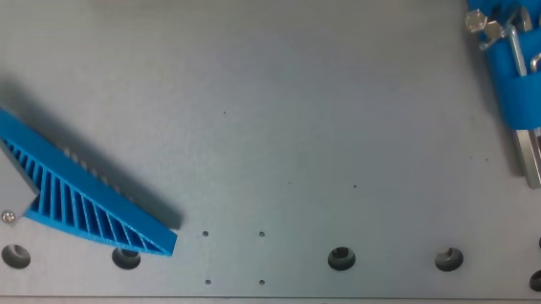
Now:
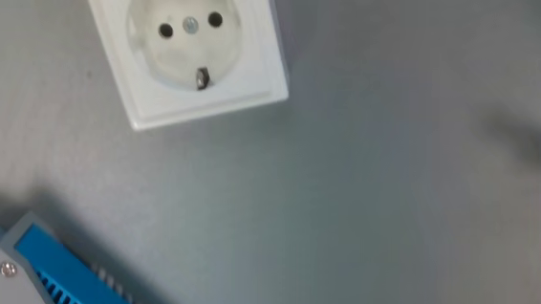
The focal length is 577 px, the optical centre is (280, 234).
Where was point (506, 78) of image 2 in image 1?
out of view
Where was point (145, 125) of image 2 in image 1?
out of view
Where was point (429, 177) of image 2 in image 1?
[332, 25]
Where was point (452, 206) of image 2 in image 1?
[358, 51]
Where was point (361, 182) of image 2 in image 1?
[274, 37]
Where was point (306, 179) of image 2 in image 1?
[225, 40]
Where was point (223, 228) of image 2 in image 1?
[162, 97]
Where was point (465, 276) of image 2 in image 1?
[382, 119]
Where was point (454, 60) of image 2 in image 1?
out of view
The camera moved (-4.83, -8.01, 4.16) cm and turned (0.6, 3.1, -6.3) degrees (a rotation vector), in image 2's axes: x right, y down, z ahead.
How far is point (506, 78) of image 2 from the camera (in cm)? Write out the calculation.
Match in image 1: out of view, so can't triangulate
Depth by eye ≈ 25.9 cm
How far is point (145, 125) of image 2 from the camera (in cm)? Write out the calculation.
Match in image 1: out of view, so can't triangulate
Depth by eye ≈ 21.5 cm
